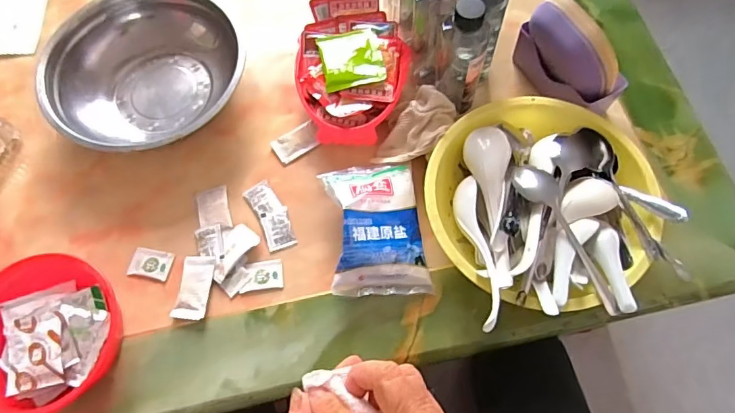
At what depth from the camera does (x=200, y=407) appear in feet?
1.75

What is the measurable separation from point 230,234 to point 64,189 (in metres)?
0.24

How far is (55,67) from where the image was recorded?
2.095 feet

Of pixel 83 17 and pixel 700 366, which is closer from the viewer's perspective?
pixel 83 17

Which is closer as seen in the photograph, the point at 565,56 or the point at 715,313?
the point at 565,56

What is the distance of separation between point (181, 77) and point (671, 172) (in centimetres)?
66.9

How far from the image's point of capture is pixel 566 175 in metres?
0.54

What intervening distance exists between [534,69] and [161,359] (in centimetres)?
58.2

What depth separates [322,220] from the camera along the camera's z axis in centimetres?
62.0

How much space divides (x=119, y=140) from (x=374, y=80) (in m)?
0.35

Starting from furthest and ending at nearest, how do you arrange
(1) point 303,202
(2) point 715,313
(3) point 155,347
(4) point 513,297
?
(2) point 715,313
(1) point 303,202
(3) point 155,347
(4) point 513,297

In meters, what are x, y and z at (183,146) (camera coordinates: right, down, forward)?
(-0.245, -0.080, 0.654)

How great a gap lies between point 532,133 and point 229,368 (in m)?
0.46

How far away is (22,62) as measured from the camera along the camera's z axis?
29.03 inches

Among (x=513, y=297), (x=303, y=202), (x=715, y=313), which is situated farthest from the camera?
(x=715, y=313)

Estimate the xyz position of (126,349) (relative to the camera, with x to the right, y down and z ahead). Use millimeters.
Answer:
(-273, 163, 557)

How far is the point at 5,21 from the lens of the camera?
2.465 feet

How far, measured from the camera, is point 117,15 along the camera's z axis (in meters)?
0.65

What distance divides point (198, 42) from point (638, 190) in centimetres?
58.4

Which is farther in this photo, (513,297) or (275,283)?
(275,283)

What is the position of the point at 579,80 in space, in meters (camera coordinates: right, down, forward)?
(0.257, -0.153, 0.597)

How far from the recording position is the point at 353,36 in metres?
0.66

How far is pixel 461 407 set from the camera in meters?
0.96
